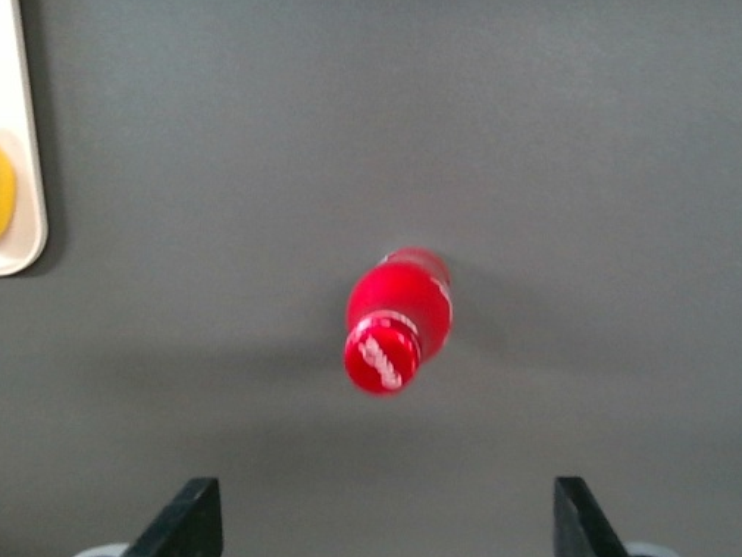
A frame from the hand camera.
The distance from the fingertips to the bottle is 7.4 centimeters.
